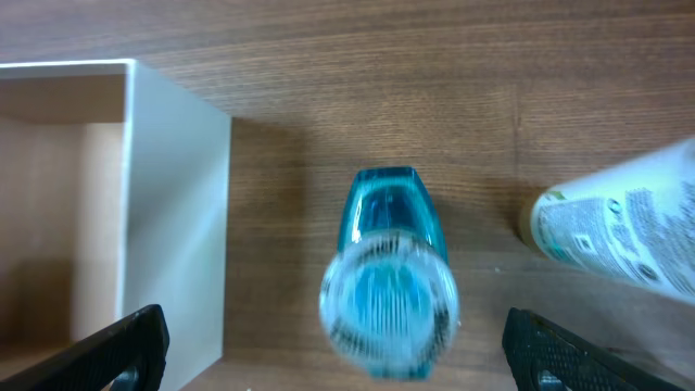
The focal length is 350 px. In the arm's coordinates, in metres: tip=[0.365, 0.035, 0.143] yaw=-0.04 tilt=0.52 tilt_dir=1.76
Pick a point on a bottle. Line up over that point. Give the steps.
Bottle: at (389, 293)
Spot straight below the gripper: (343, 323)
Offset right in the image ≈ 0.013 m
Offset up in the image ≈ 0.012 m
Image right, in the arm's axes = (cos(yaw), sin(yaw)) = (cos(-0.04), sin(-0.04)) = (0.999, -0.040)
Image up, in the arm's axes = (-sin(yaw), cos(yaw)) = (0.040, 0.999)
Move = offset right × image right + offset up × image up = 0.013 × (0.999, -0.040) + 0.012 × (0.040, 0.999) = (0.013, 0.011) m
Goal = tip + move = (0.365, 0.035) + (0.013, 0.011) = (0.378, 0.046) m
Length of the move = √(0.013² + 0.011²) = 0.017 m
Lined up before the move (within 0.02 m)? 0.017 < 0.02, so yes
